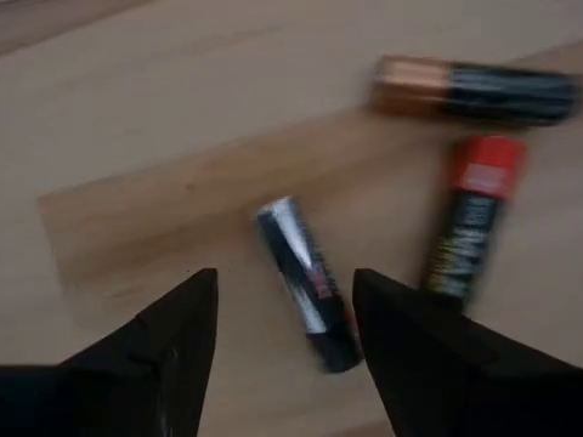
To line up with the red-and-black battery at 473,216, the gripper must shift right.
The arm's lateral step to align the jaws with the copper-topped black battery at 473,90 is 0.046 metres right.
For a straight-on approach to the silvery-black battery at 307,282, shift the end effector 0.006 metres right and 0.001 metres up.
